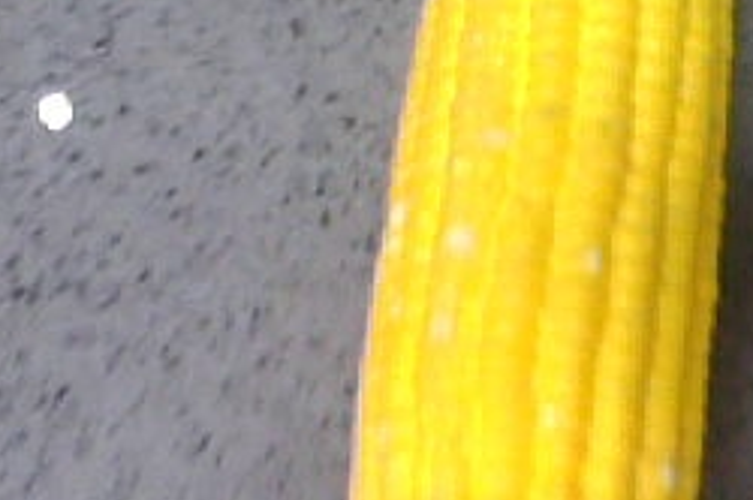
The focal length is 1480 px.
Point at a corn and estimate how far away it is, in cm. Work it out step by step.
Pixel: (549, 260)
Edges: (396, 153), (720, 182)
Apparent span = √((720 − 396)² + (182 − 153)²) = 325 px
True span ≈ 4.8 cm
Depth = focal length × true span ÷ apparent span = 1480 × 4.8 ÷ 325 = 21.9 cm
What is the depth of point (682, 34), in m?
0.216
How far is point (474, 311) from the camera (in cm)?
20.5
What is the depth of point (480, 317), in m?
0.204
